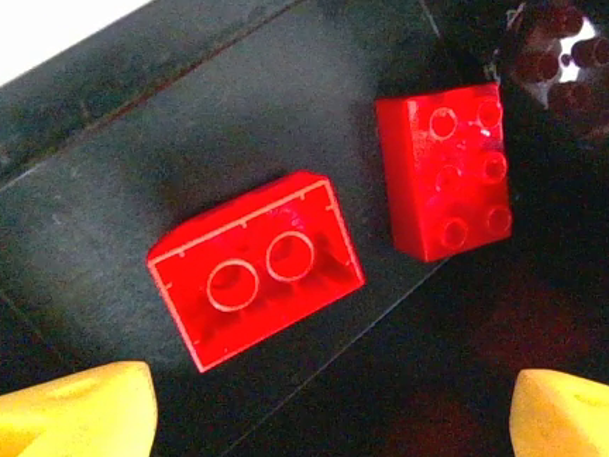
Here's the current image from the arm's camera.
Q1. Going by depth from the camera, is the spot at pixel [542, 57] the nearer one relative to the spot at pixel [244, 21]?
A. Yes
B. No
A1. B.

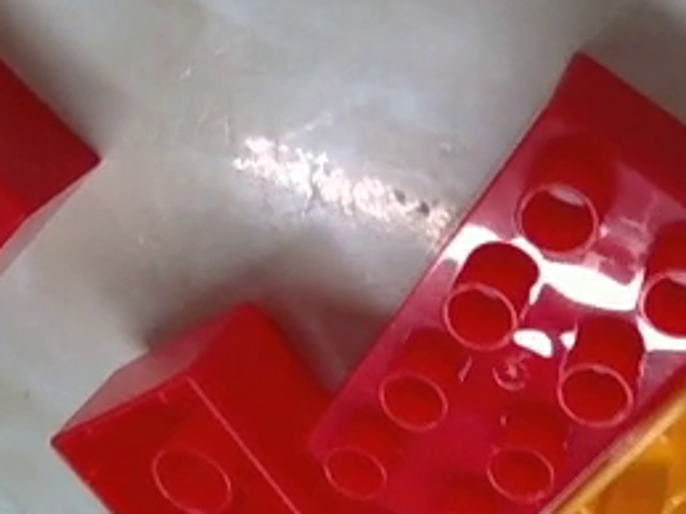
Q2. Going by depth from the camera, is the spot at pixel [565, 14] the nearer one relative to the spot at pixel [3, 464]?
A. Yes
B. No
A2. A.

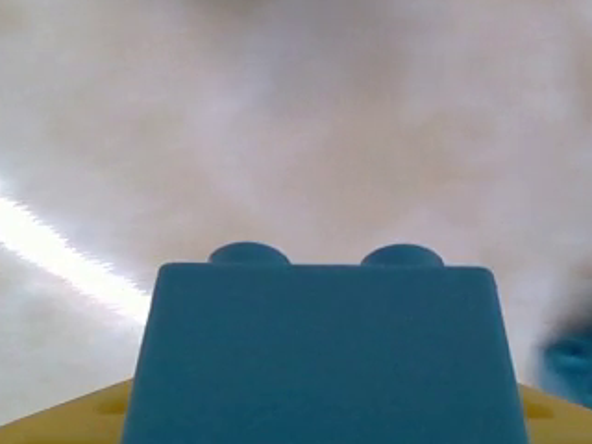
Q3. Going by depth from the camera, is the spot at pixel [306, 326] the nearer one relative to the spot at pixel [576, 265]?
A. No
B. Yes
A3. B.

